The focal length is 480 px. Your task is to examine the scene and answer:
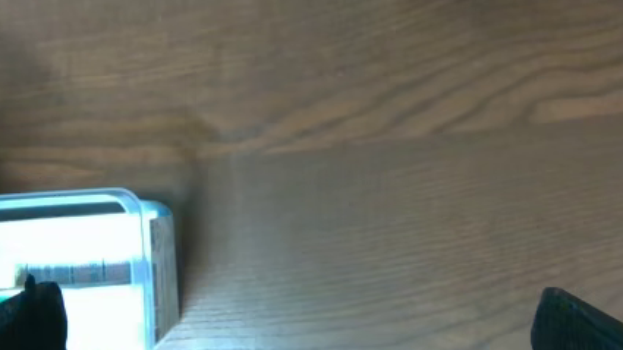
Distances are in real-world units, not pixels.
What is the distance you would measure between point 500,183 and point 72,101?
0.375 meters

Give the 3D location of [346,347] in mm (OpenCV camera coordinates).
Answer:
(28, 139, 391)

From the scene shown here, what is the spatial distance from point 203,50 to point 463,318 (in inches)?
12.25

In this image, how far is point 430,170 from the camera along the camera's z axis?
392 mm

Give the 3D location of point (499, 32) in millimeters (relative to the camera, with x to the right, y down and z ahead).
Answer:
(156, -118, 392)

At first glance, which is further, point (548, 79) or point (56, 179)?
point (56, 179)

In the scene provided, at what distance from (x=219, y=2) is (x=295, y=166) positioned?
0.529 ft

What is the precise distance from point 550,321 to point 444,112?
1.038 feet

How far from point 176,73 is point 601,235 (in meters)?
0.373

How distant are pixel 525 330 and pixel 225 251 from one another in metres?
0.247

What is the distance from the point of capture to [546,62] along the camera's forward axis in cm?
38.8

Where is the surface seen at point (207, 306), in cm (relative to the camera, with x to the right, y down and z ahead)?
(-8.7, 11.0, 40.1)

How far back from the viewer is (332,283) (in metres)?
0.394

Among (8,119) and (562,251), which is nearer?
(562,251)

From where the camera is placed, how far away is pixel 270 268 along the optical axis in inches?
15.67

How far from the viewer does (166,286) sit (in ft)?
1.236

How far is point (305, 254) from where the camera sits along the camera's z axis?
1.301ft

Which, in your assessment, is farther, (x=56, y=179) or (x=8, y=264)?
(x=56, y=179)

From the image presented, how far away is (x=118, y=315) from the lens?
0.338 m

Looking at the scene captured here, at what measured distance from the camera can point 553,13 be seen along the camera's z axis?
15.33 inches

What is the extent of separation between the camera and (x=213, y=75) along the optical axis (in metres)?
0.409
